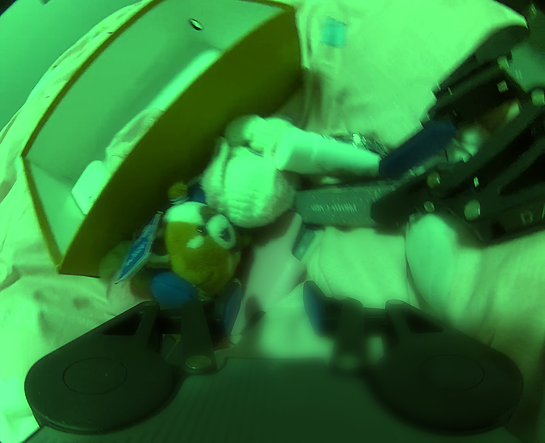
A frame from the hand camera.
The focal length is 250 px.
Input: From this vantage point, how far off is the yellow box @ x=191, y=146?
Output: Around 19.4 cm
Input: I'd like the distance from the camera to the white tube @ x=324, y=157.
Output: Around 14.9 cm
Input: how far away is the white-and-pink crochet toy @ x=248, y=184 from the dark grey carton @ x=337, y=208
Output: Around 5.9 cm
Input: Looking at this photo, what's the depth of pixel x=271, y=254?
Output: Around 18.4 cm
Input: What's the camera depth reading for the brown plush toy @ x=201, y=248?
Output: Around 15.6 cm
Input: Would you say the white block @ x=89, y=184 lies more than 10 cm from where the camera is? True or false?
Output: True
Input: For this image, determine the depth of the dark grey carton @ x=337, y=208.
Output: Around 15.6 cm
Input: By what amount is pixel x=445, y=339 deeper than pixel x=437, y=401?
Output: Around 2.2 cm
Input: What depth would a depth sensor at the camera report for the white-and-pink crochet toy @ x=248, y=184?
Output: Around 16.5 cm
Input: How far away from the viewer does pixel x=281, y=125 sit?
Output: Around 19.1 cm
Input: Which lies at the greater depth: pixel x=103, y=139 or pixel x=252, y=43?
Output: Pixel x=103, y=139
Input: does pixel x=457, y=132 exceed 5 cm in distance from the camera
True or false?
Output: True
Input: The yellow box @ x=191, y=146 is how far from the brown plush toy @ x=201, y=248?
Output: Around 9.1 cm
